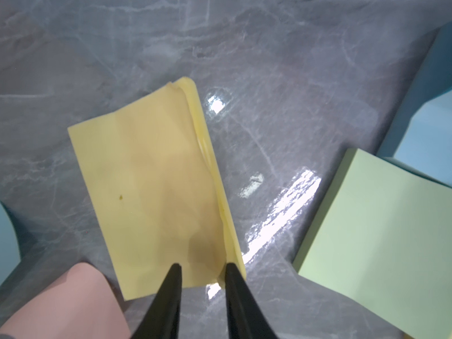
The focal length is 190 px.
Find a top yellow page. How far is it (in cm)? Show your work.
Location: (145, 153)
Opposite edges: (130, 104), (189, 286)
Span in the image = √((189 - 130)² + (286 - 104)²) = 191 px
Real span ≈ 11.3 cm
Depth = focal length · real span / span in the image = 190 · 11.3 / 191 = 11.2 cm
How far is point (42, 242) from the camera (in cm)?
12.4
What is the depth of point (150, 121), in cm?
11.1
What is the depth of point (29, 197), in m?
0.122
